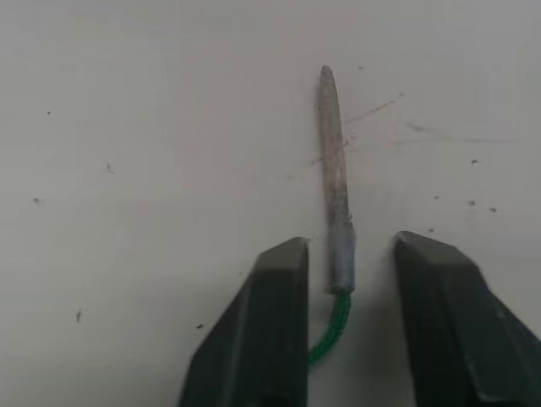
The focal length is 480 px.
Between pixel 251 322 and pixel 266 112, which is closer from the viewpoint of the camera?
pixel 251 322

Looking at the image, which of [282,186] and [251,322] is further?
[282,186]

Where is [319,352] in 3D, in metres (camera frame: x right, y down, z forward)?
(0.010, 0.030, 0.094)

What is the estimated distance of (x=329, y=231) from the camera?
104 mm

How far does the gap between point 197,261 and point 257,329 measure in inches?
1.69

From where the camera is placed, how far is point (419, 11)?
0.393ft

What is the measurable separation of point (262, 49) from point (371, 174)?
0.043 m

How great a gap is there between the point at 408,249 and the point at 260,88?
0.181 feet

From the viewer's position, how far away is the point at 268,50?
121mm

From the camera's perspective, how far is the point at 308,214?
106 mm

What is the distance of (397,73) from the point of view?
0.376ft

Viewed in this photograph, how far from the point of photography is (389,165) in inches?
4.23

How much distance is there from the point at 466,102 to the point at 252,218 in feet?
0.189

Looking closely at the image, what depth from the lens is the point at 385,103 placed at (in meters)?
0.112

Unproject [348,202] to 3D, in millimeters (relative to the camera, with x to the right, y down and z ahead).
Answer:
(18, 0, 106)

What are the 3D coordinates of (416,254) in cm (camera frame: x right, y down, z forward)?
(2.6, 0.9, 8.5)

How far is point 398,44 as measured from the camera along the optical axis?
0.385 ft

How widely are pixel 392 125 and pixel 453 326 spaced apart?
0.057m

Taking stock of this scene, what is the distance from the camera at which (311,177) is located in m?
0.109

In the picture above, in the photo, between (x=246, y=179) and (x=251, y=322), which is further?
(x=246, y=179)
